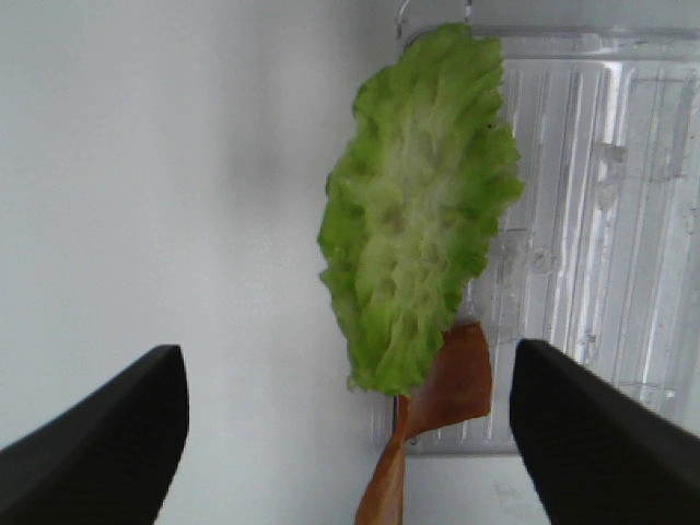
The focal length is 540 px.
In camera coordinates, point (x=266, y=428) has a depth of 23.8 centimetres.
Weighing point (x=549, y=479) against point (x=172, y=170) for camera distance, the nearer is point (x=549, y=479).
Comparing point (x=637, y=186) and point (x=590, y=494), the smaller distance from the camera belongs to point (x=590, y=494).
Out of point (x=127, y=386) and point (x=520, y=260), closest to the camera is point (x=127, y=386).
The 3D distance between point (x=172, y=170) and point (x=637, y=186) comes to 18.3 centimetres.
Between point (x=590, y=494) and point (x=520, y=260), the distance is 14.2 centimetres.
